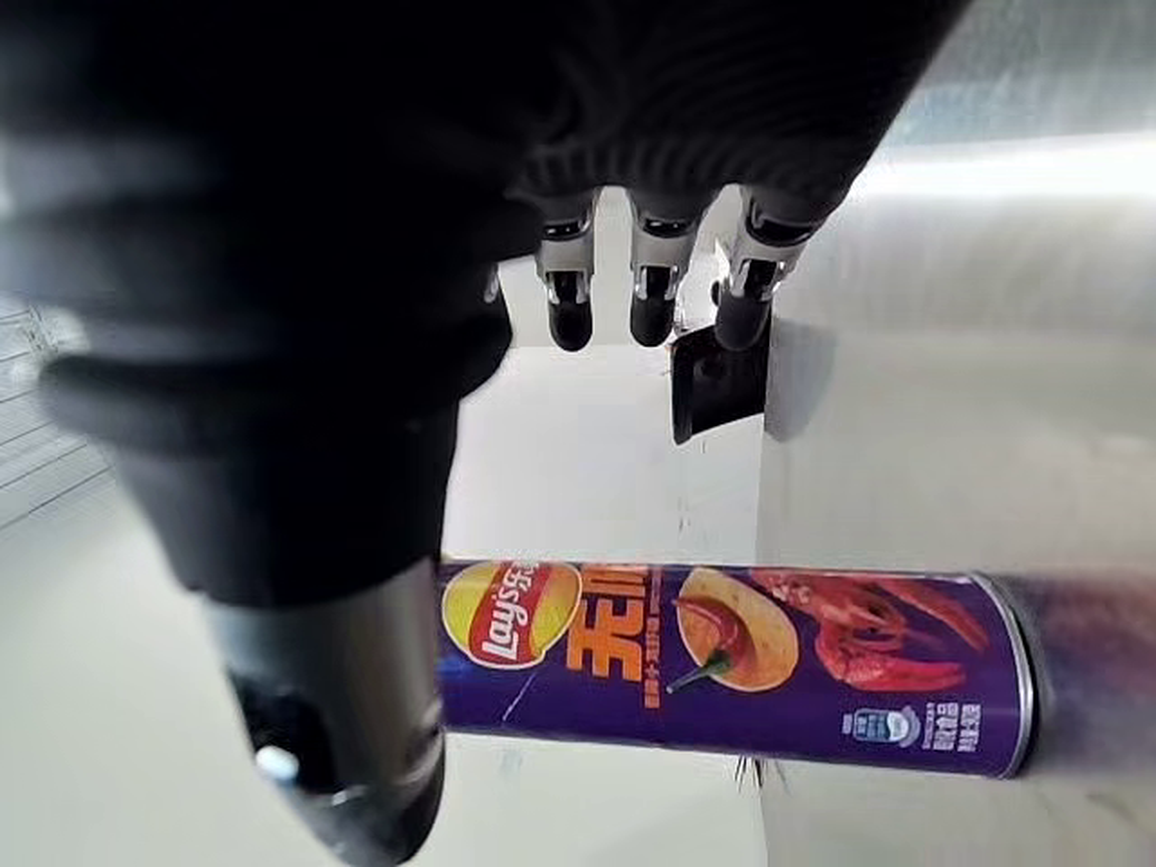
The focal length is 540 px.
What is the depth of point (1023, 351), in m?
0.163
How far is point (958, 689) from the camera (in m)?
0.148
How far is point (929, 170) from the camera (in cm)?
21.5
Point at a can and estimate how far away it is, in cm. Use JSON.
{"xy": [885, 669], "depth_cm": 14.9}
